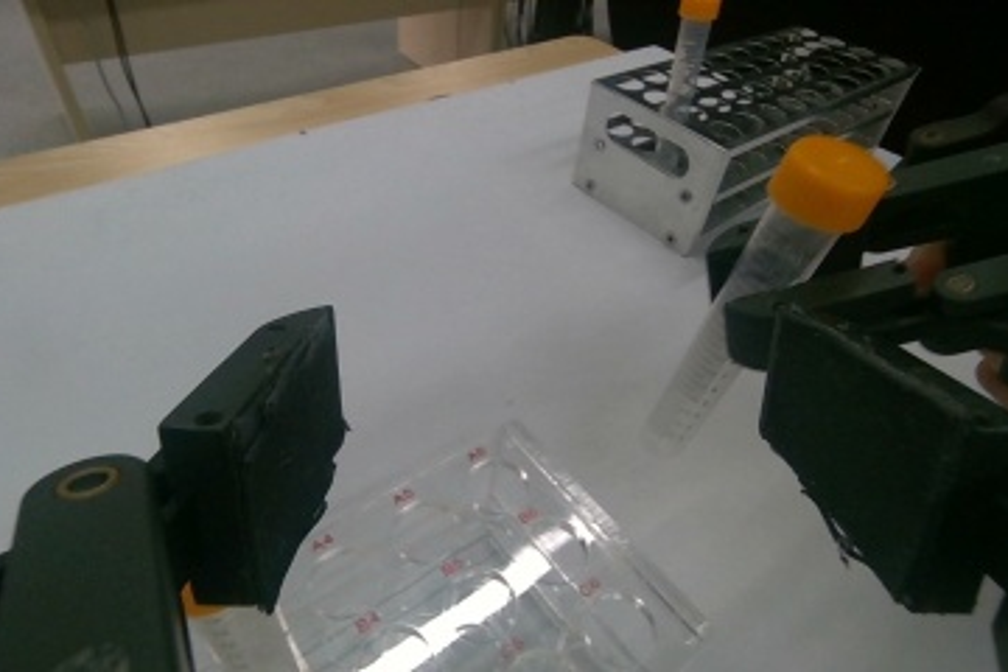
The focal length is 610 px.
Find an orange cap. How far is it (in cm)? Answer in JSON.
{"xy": [830, 183], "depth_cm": 11.8}
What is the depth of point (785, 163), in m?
0.126
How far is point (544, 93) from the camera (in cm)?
52.6
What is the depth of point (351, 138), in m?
0.441
